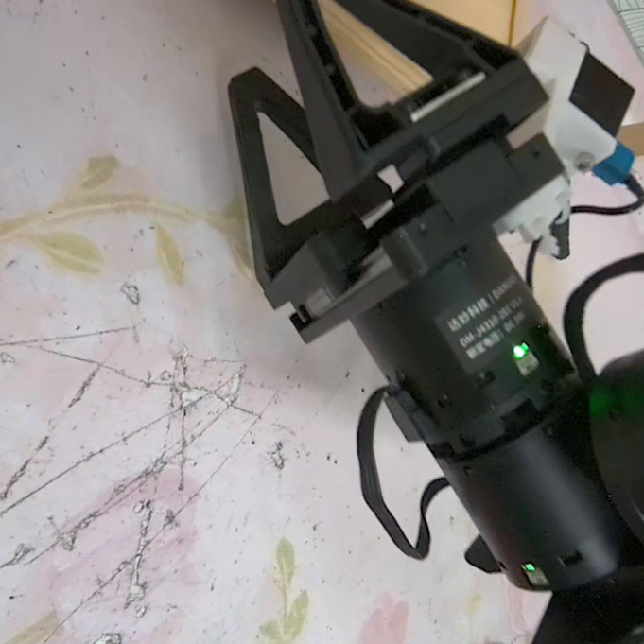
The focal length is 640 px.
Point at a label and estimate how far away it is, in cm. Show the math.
Position in the image: (489, 322)
Edge pixels: (476, 296), (509, 358)
Apparent span = √((509 - 476)² + (358 - 296)²) = 70 px
Real span ≈ 2.0 cm
Depth = focal length × real span / apparent span = 640 × 2.0 / 70 = 18.3 cm
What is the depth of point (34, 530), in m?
0.227
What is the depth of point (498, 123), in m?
0.181
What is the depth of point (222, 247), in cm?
28.3
